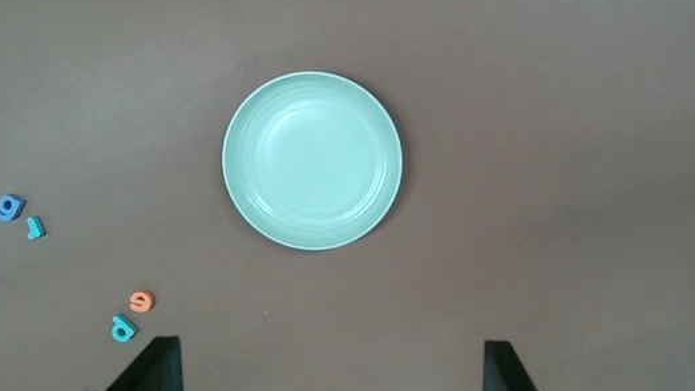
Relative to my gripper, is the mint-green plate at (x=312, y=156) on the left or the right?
Left.
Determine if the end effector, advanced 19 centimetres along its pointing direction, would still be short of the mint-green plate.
Yes.
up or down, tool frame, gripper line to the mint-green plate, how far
1.9 centimetres up.
